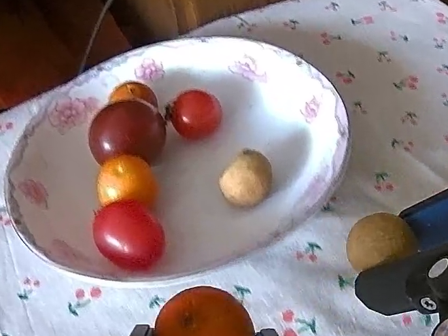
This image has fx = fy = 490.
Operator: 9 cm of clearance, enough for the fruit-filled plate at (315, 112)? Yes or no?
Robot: No.
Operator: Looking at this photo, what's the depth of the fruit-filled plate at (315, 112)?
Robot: Maybe 25 cm.
